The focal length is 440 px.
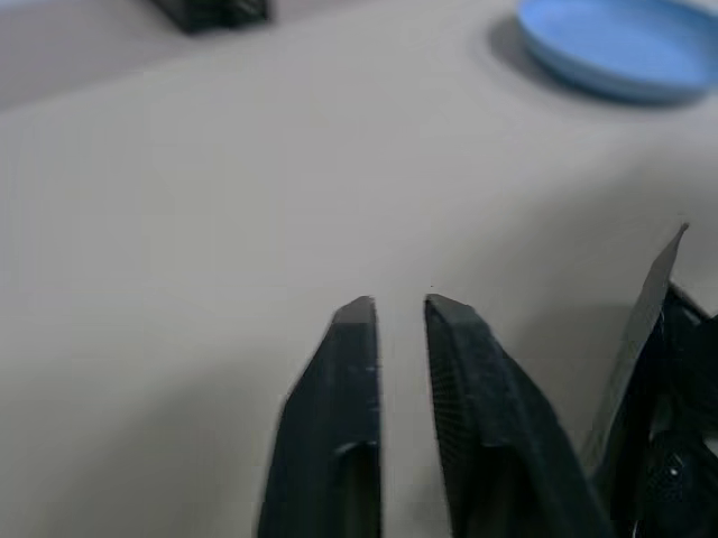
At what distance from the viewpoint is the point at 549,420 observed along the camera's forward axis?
6.2cm

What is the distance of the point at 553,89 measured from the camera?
0.345m

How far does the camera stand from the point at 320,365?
71mm

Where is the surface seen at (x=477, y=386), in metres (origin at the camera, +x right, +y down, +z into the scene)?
(0.017, 0.017, 0.065)

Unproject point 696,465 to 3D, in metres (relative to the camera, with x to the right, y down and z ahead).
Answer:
(0.118, 0.068, 0.153)

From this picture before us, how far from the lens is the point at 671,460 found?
6.05 inches

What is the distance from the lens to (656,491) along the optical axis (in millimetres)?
150

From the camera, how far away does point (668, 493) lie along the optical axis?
0.491 feet

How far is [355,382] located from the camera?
2.65 inches

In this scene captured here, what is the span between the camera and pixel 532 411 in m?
0.063

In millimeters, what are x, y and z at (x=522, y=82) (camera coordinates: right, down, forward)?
(129, -152, 350)

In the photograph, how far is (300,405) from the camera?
0.065m
